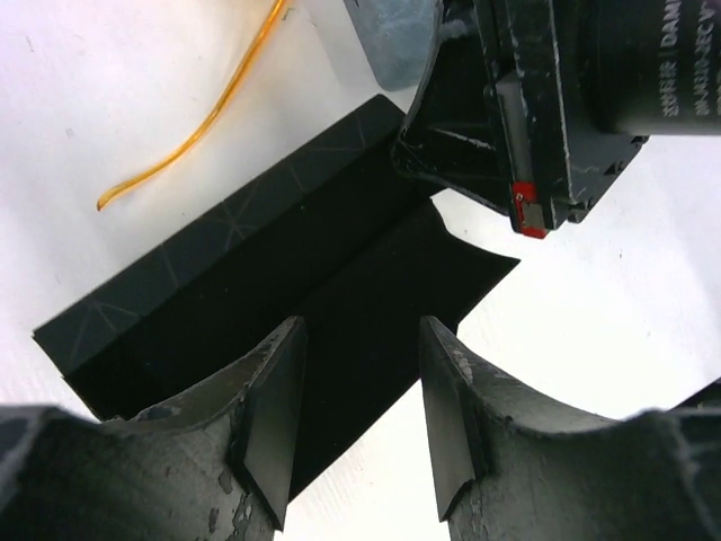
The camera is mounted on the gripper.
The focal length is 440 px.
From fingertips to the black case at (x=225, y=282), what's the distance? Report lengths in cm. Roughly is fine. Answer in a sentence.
The distance from the fingertips to the black case at (x=225, y=282) is 6 cm.

